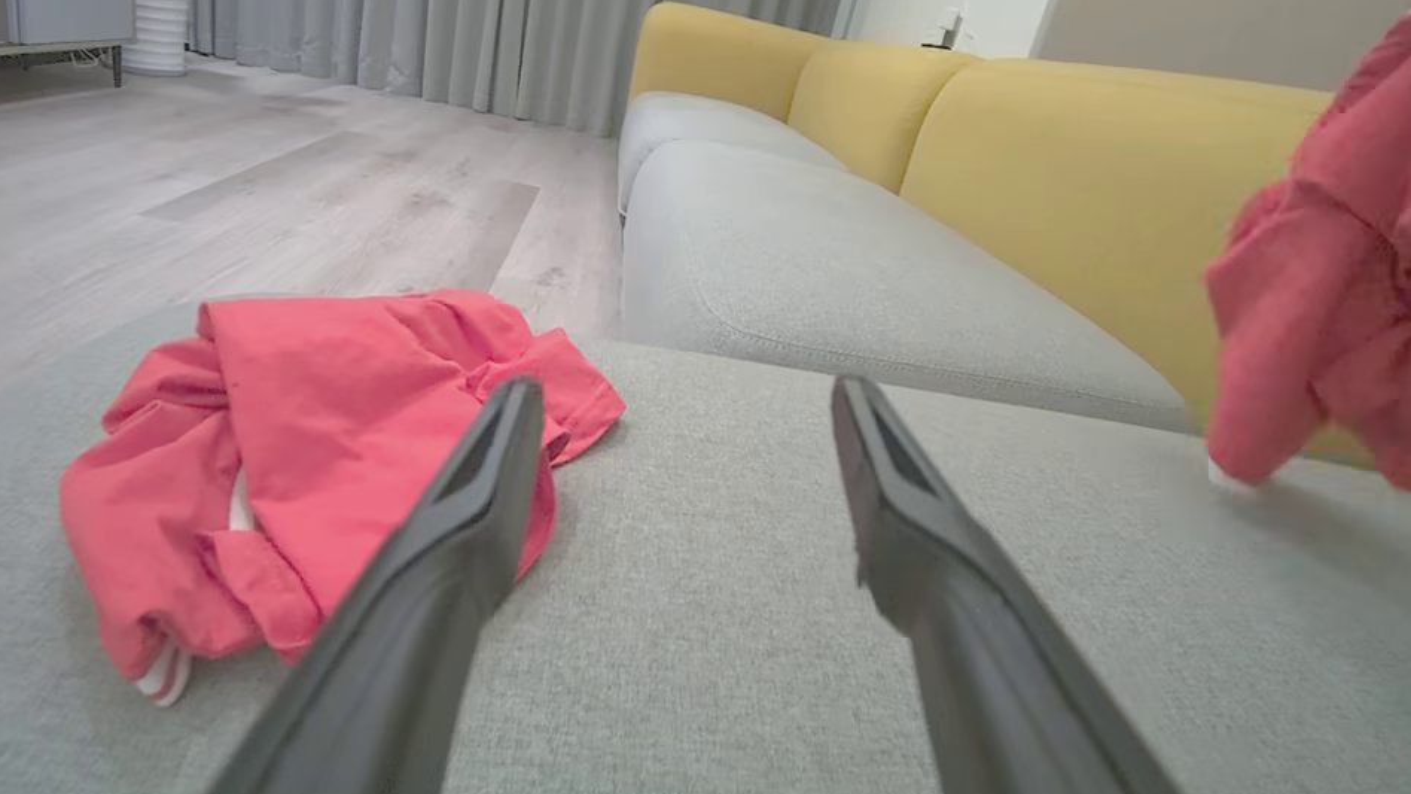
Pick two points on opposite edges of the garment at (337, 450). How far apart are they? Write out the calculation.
Real size ≈ 20.6 cm
Opposite edges: (71, 546), (588, 361)
Apparent size = sqrt((588 - 71)^2 + (546 - 361)^2) = 549 px
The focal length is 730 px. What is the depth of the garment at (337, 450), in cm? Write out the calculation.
Depth = focal length * real size / apparent size = 730 * 20.6 / 549 = 27.4 cm
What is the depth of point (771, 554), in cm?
29.2
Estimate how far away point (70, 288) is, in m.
1.149
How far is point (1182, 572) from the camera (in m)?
0.339
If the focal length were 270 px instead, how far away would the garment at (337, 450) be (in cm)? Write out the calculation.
Depth = focal length * real size / apparent size = 270 * 20.6 / 549 = 10.1 cm
